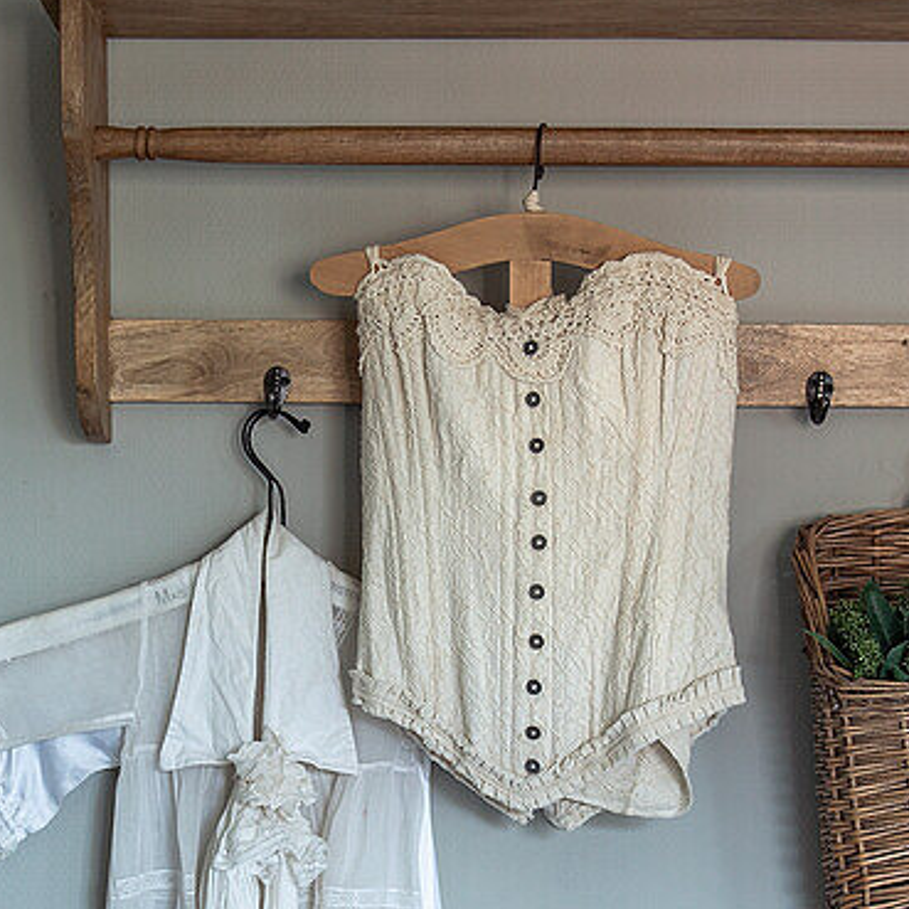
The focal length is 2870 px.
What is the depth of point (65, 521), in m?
2.566
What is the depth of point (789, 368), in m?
2.537
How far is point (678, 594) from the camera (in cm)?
237.5
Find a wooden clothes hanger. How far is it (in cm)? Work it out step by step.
Pixel: (523, 247)
Edge pixels: (311, 264), (745, 264)
Size in the image = 745 - 311 = 434 px
Actual size: about 37.1 cm
Depth = focal length * actual size / size in the image = 2870 * 37.1 / 434 = 245.3 cm
